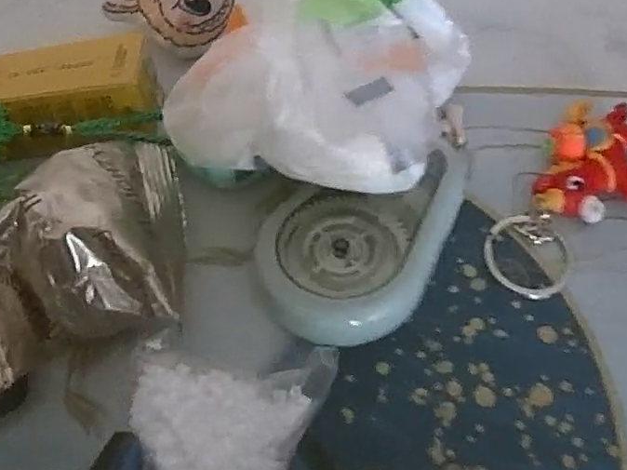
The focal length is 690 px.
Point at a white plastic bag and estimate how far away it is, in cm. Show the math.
Position in the image: (336, 78)
Endpoints: (248, 22), (419, 177)
Size in the image = sqrt((419 - 248)^2 + (177 - 22)^2) = 231 px
True size ≈ 6.1 cm
Distance from the camera = focal length * true size / size in the image = 690 * 6.1 / 231 = 18.2 cm
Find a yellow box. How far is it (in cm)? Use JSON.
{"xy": [93, 78], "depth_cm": 23.5}
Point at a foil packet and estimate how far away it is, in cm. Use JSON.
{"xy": [78, 259], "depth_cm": 18.2}
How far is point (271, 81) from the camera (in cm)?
16.9
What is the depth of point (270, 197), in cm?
23.2
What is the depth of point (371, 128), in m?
0.18
